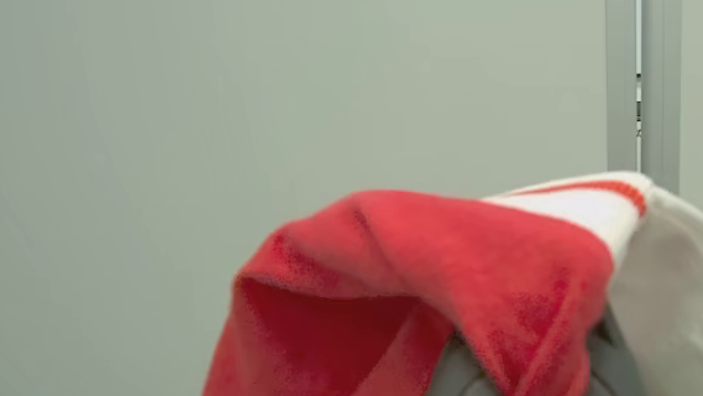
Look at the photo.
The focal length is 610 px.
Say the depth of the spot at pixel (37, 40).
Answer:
Estimated at 56.7 centimeters.
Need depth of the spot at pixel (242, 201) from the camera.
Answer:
57.0 centimeters, roughly.
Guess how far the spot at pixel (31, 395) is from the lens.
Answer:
It's roughly 60.2 centimeters from the lens.
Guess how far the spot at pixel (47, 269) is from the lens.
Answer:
58.8 centimeters from the camera.
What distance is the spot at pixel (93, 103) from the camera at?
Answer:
Roughly 57.0 centimeters.
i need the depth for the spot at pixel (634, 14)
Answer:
52.7 centimeters, roughly.
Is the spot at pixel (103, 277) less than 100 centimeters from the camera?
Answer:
Yep
